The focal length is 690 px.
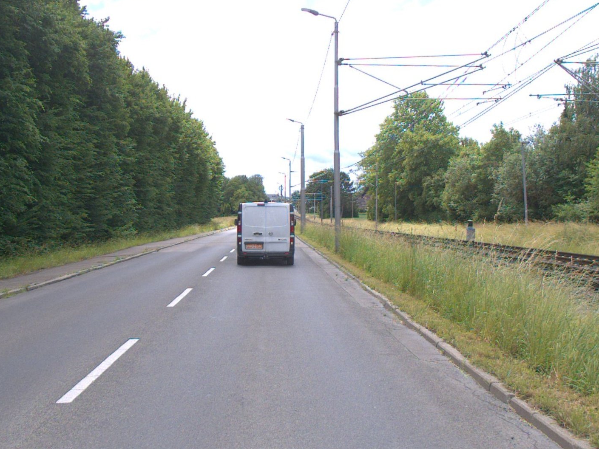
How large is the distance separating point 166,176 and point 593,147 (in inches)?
1386

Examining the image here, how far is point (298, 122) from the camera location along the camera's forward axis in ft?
186

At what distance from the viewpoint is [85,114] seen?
3373 centimetres

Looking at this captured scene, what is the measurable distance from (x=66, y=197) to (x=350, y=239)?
12678 millimetres

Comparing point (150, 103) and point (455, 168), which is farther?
point (455, 168)

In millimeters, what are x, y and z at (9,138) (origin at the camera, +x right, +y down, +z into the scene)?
(-10010, -2830, 23434)

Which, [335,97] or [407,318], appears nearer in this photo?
[407,318]

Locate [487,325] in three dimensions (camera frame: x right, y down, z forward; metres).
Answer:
(2.29, 1.17, 8.42)

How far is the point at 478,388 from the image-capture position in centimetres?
637

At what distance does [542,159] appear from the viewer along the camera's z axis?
5937cm

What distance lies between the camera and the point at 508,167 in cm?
6053

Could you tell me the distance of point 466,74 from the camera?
2733cm

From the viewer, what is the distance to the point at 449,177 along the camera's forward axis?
75327mm

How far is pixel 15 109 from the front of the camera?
77.1 ft

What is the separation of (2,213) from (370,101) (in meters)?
13.8

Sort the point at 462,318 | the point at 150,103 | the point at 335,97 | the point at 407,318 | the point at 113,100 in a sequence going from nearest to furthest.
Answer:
the point at 462,318, the point at 407,318, the point at 335,97, the point at 113,100, the point at 150,103

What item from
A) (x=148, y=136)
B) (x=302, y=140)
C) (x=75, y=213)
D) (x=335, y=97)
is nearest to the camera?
(x=335, y=97)

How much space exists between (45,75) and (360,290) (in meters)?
18.4

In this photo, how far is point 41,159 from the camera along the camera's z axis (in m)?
26.7

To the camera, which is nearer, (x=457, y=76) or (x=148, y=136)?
(x=457, y=76)

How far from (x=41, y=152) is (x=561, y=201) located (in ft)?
147

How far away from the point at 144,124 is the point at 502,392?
44.2m

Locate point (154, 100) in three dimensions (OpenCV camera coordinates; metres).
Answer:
(-10.50, -8.52, 49.30)
